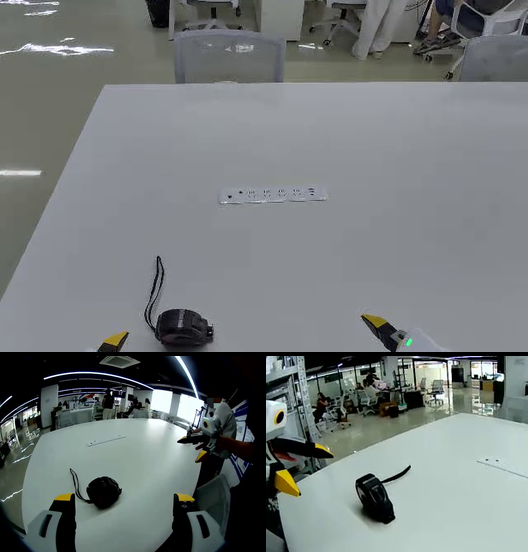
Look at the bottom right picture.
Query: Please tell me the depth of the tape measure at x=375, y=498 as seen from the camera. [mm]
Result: Around 349 mm.
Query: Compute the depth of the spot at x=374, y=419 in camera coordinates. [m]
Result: 4.783 m, roughly.
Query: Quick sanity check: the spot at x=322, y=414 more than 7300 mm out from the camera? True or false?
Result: false
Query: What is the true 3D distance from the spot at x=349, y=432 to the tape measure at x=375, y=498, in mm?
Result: About 3834 mm, straight-line.
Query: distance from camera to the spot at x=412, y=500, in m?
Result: 0.413 m from the camera.
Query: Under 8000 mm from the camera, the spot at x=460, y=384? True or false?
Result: true
